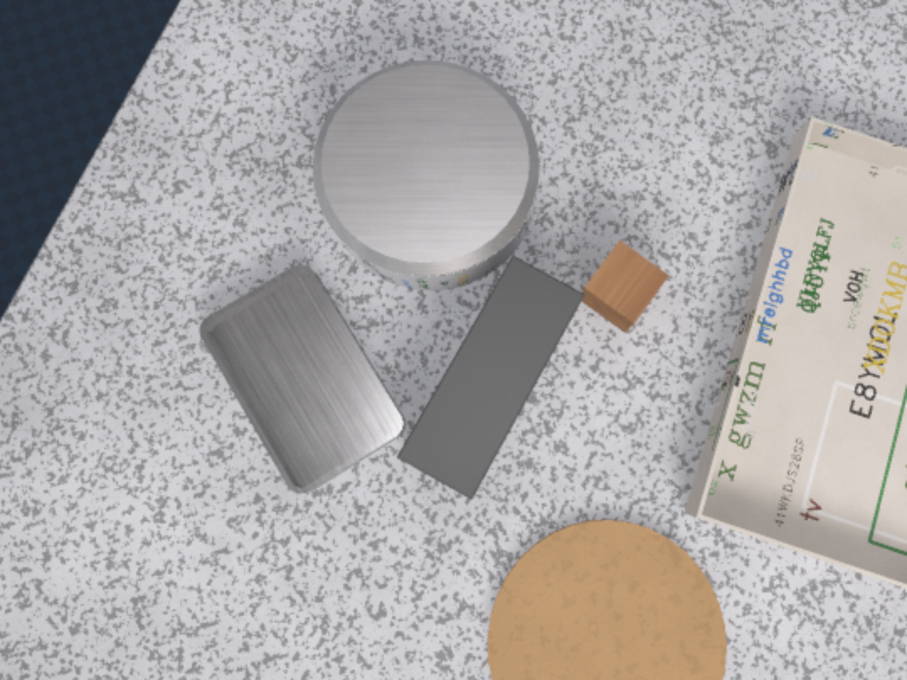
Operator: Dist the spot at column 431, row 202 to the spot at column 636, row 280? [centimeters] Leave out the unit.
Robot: 8.2
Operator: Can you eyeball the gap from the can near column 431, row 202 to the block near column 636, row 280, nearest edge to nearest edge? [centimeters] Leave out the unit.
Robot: 3.2
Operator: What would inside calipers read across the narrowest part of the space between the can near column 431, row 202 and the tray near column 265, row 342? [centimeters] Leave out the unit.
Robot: 1.6
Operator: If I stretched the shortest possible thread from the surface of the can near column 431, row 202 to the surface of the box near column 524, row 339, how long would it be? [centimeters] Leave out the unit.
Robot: 0.5
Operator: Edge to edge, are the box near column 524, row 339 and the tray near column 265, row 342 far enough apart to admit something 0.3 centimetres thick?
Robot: Yes.
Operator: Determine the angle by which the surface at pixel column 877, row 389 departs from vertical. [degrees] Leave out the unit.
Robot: 90
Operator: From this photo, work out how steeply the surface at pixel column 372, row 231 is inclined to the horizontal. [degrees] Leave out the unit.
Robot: 0
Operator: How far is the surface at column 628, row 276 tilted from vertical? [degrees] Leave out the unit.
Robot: 90
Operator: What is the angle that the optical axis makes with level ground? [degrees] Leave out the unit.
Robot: 81
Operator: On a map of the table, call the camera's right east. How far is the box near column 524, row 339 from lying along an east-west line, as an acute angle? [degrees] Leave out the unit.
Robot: 60
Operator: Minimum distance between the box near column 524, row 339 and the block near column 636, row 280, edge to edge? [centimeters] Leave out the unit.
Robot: 0.4
